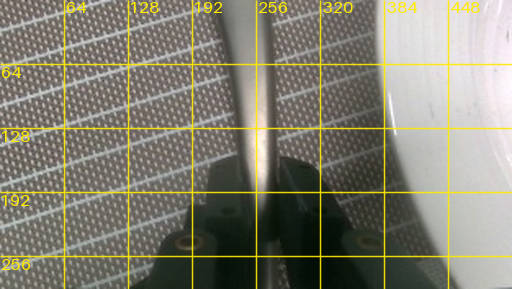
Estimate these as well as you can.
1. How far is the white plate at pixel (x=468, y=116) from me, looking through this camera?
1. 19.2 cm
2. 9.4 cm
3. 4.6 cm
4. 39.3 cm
2
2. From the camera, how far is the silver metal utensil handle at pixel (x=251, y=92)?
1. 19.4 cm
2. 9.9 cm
2
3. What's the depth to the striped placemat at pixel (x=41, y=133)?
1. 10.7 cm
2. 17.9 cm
1
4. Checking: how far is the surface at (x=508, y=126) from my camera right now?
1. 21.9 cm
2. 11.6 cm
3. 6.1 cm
2
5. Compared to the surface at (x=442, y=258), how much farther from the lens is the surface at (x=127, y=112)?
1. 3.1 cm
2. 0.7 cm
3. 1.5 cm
1
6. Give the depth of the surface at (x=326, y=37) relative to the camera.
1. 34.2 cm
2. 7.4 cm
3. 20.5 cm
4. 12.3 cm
4
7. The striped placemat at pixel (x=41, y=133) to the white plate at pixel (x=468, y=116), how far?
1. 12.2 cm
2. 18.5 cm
1
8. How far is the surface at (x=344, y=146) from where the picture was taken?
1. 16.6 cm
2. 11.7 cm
2
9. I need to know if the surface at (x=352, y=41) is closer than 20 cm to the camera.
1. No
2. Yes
2
